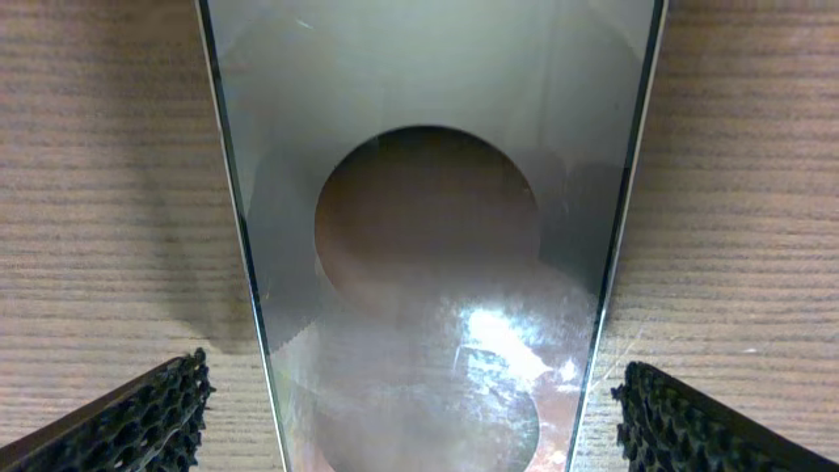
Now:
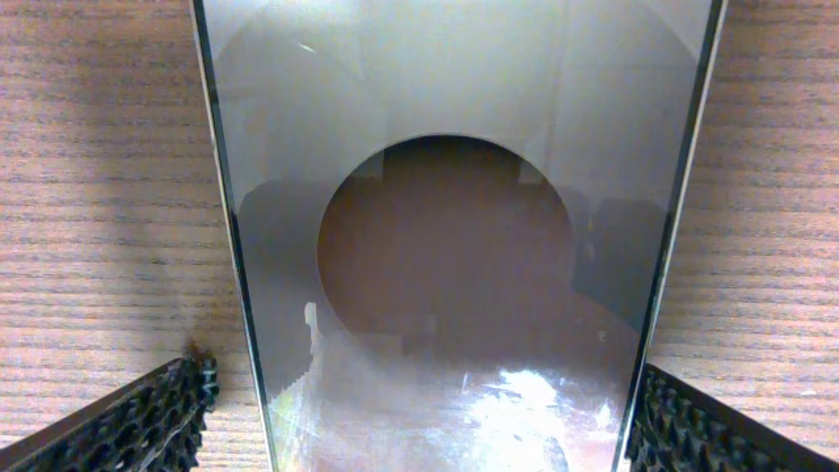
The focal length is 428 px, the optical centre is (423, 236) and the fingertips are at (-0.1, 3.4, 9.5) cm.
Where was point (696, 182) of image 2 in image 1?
[647, 166]
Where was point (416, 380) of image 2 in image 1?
[404, 344]
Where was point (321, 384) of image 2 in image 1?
[319, 347]
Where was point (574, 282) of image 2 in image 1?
[540, 254]
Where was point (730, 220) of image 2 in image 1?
[678, 199]
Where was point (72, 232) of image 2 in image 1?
[92, 214]
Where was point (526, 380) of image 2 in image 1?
[499, 340]
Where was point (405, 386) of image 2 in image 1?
[394, 349]
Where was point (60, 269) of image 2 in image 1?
[81, 247]
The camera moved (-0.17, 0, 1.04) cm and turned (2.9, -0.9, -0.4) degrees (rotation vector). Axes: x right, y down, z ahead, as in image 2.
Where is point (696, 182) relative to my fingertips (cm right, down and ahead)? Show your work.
Match in image 1: (647, 166)
Lens distortion: small
Without the rotation = (647, 166) rotated by (-2.9, 0.9, 0.4) degrees = (654, 189)
Shift in x = 654 − 696 = -42 px
Pixels from centre = 654 − 423 = 231 px
Depth = (focal length × move right − pixels from centre × move ahead) ÷ shift = (428 × (-0.17) − 231 × 1.04) ÷ (-42) = (-72.76 − 240.24) ÷ (-42) = -313 ÷ (-42) = 7.5 cm
Right of the camera = (x − centre x) × depth ÷ focal length = (696 − 423) × 7.5 ÷ 428 = 4.8 cm
Down from the camera = (y − centre y) × depth ÷ focal length = (182 − 236) × 7.5 ÷ 428 = -0.9 cm
Offset = (right, down, depth) − fingertips = (4.8, -0.9, 7.5) − (-0.1, 3.4, 9.5) = (4.9, -4.3, -2.0) cm
Between the fingers? no
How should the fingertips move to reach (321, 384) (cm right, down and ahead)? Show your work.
Match in image 1: (319, 347)
Lens distortion: small
Without the rotation = (319, 347) rotated by (-2.9, 0.9, 0.4) degrees = (324, 369)
Shift in y = 369 − 384 = -15 px
Pixels from centre = 369 − 236 = 133 px
Depth = (focal length × move down − pixels from centre × move ahead) ÷ shift = (428 × 0 − 133 × 1.04) ÷ (-15) = (0 − 138.32) ÷ (-15) = -138.32 ÷ (-15) = 9.2 cm
Right of the camera = (x − centre x) × depth ÷ focal length = (321 − 423) × 9.2 ÷ 428 = -2.2 cm
Down from the camera = (y − centre y) × depth ÷ focal length = (384 − 236) × 9.2 ÷ 428 = 3.2 cm
Offset = (right, down, depth) − fingertips = (-2.2, 3.2, 9.2) − (-0.1, 3.4, 9.5) = (-2.1, -0.2, -0.3) cm
Between the fingers? maybe
